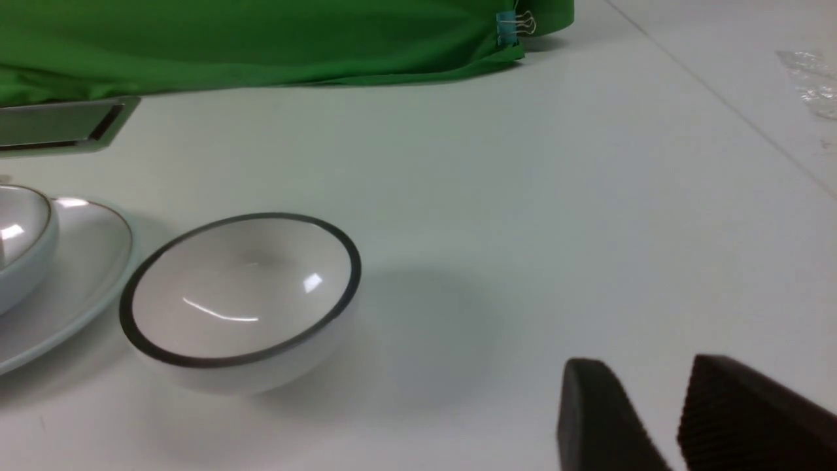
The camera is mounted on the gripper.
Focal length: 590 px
**The bowl near (237, 303): how wide?
(a) 7 cm (b) 5 cm (c) 11 cm**
(c)

**Find the real distance, not the image one, between the bowl near (237, 303) and the plate near (80, 288).
(a) 7 cm (b) 12 cm**
(b)

**the depth at the plate near (80, 288)?
(a) 17 cm (b) 36 cm (c) 8 cm**
(b)

